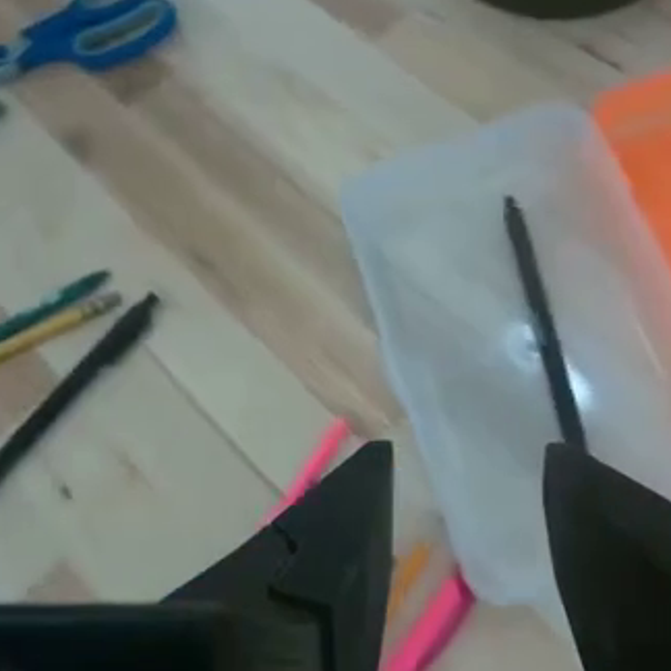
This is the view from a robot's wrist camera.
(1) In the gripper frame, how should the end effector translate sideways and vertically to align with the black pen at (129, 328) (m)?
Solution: 0.16 m left; 0.06 m down
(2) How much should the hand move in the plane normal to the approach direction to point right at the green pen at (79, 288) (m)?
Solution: 0.19 m left; 0.04 m down
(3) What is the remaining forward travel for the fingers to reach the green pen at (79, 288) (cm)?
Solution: approximately 26 cm
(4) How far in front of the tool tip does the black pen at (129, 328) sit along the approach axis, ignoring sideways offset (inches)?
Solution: approximately 9 in
